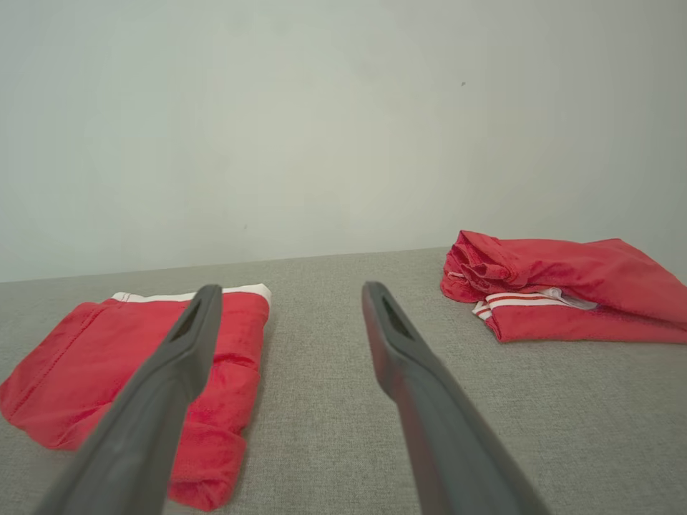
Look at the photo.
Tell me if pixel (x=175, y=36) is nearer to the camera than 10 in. No.
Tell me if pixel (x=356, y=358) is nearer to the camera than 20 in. Yes.
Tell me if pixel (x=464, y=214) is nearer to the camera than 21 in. No.
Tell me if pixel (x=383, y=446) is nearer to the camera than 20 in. Yes.
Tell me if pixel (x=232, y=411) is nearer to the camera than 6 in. No.
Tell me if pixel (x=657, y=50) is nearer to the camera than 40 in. Yes.
